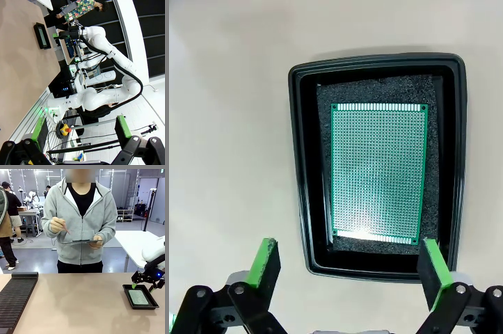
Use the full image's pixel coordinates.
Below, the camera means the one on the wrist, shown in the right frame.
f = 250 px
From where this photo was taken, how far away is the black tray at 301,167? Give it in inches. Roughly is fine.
8
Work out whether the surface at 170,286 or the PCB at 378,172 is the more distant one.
surface at 170,286
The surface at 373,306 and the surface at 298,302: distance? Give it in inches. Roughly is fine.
4
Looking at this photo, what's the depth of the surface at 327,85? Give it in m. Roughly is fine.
0.21
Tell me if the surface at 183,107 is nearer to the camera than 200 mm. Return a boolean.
false
